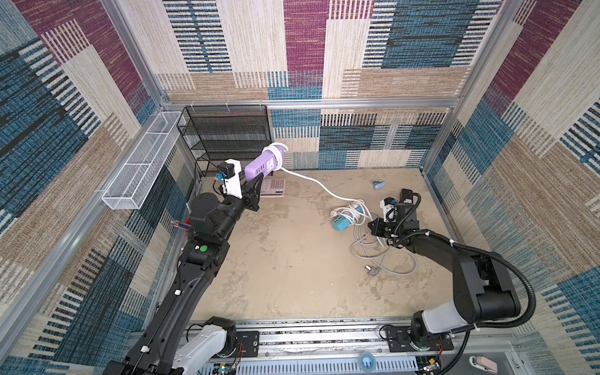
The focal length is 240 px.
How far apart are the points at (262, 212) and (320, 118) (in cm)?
48.9
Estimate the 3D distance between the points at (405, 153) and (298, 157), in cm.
53.9
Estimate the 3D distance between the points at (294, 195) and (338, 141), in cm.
33.5
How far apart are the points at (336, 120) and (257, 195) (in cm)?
60.3
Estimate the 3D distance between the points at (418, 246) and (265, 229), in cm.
60.5
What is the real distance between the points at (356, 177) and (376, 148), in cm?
17.1
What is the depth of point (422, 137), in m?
1.127
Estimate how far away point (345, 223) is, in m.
0.973
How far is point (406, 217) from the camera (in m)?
0.737
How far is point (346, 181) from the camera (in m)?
1.196
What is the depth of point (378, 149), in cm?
118.2
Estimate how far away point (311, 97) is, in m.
0.958
